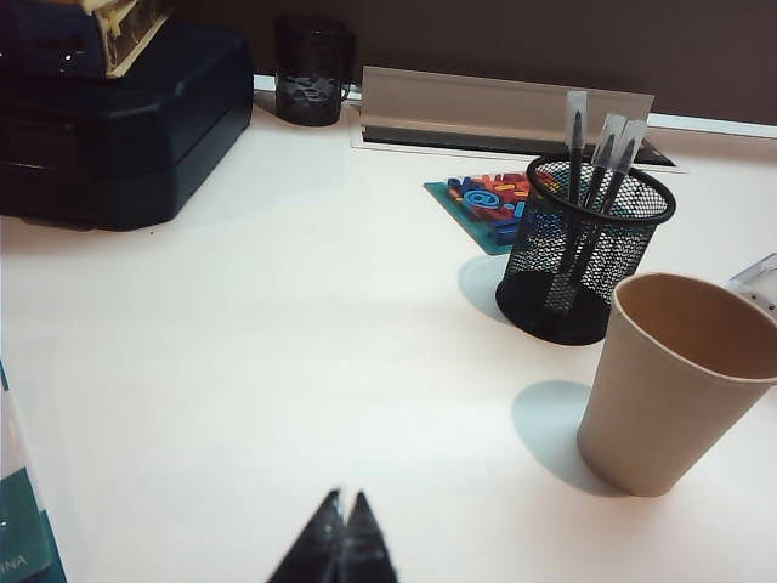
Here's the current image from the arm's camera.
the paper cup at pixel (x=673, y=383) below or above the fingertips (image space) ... Above.
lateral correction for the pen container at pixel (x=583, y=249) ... Right 11.6 centimeters.
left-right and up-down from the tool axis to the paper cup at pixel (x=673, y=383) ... Right 12.0 centimeters and down 6.3 centimeters.
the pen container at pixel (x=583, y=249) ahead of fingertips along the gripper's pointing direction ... 23.5 centimeters.
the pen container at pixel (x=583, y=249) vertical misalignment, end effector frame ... Down 5.6 centimeters.
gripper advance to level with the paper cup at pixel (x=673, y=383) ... 11.7 centimeters.
